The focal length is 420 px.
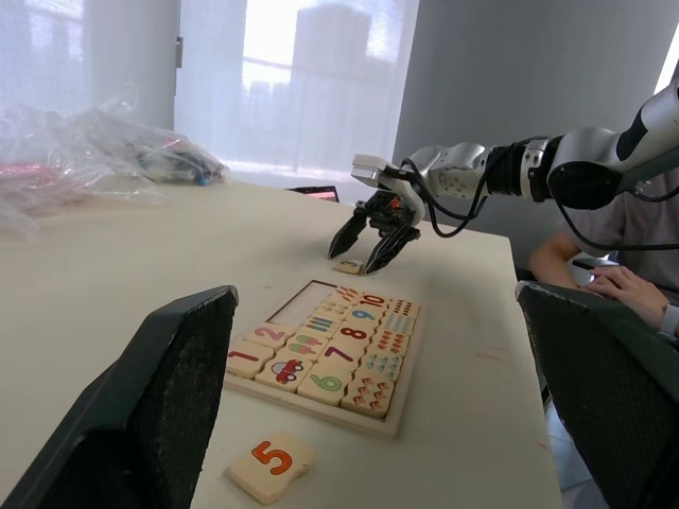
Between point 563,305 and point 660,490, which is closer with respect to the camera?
point 660,490

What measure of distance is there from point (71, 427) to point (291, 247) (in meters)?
0.476

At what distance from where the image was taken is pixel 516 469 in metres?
0.225

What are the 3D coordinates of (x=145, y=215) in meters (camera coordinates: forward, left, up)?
(0.562, 0.261, 0.051)

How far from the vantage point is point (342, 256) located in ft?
1.735

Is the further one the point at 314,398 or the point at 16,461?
the point at 314,398

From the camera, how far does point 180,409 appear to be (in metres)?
0.069

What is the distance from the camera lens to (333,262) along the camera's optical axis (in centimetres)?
50.2

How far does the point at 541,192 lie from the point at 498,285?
124mm

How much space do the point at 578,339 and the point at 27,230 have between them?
20.21 inches

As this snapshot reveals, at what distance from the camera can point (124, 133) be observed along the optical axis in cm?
73.2

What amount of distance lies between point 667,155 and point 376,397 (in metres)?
0.330

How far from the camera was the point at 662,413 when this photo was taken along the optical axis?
6.0 centimetres

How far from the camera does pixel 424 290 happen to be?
0.461 meters

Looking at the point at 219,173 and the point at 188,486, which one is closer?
the point at 188,486

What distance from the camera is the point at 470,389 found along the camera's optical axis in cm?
29.0

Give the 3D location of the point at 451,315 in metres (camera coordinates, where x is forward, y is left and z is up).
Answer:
(0.406, -0.110, -0.060)

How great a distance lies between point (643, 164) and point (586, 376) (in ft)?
1.257

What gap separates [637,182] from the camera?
383 mm

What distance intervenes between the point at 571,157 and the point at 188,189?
0.622m

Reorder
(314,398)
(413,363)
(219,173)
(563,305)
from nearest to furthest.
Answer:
1. (563,305)
2. (314,398)
3. (413,363)
4. (219,173)

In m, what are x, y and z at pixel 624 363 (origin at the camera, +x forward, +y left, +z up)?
(0.067, -0.046, -0.018)

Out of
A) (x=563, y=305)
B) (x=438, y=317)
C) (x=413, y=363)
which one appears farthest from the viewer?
(x=438, y=317)
